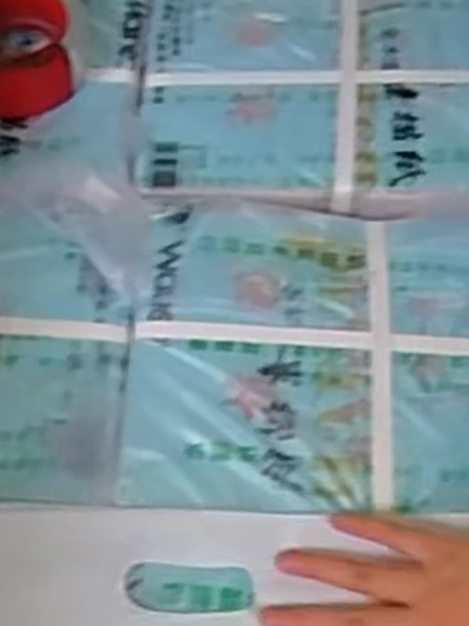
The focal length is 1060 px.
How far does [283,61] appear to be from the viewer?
0.778m

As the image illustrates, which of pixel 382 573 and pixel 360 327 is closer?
pixel 382 573

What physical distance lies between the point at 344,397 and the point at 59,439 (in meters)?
0.174

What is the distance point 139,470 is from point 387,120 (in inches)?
11.99

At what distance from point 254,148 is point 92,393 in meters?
0.214

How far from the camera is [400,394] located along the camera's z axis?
2.126ft

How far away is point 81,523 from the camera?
610 millimetres

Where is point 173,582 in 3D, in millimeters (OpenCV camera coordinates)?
(-34, 148, 595)

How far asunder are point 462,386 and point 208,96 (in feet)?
0.912

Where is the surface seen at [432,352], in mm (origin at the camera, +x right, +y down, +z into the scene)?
(121, 23, 662)

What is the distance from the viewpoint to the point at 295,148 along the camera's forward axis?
742 mm

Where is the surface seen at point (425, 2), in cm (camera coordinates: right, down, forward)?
(14.5, -23.6, 80.2)

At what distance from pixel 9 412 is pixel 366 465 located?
21.8cm

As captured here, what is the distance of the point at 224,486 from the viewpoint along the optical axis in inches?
24.52

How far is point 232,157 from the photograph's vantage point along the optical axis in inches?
29.12

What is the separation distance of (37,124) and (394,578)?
15.76 inches

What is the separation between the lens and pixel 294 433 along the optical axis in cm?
63.9

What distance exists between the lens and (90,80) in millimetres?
768

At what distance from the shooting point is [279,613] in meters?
0.582

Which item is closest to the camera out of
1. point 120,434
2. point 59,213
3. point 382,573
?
point 382,573

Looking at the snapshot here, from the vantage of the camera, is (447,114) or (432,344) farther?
(447,114)

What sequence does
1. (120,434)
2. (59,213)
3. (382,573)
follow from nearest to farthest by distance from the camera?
(382,573) < (120,434) < (59,213)

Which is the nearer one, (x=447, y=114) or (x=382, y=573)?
(x=382, y=573)
